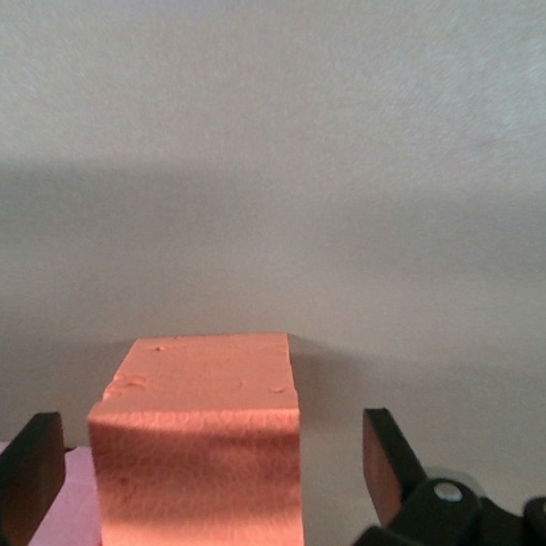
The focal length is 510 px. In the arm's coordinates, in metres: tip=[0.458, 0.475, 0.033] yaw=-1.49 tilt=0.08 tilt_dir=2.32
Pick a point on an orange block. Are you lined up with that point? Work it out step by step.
Orange block: at (194, 421)
Spot straight below the gripper: (214, 417)
Offset right in the picture ≈ -0.002 m
Offset up in the picture ≈ 0.015 m
Picture right, in the arm's axes = (cos(yaw), sin(yaw)) = (cos(-1.49), sin(-1.49)) = (0.081, -0.997)
Picture up, in the arm's axes = (-sin(yaw), cos(yaw)) = (0.997, 0.081)
Move = offset right × picture right + offset up × picture up = -0.002 × (0.081, -0.997) + 0.015 × (0.997, 0.081) = (0.015, 0.003) m
Goal = tip + move = (0.458, 0.475) + (0.015, 0.003) = (0.473, 0.478) m
Distance to move = √(0.015² + 0.003²) = 0.015 m
Lined up (within 0.02 m)? 0.015 < 0.02, so yes
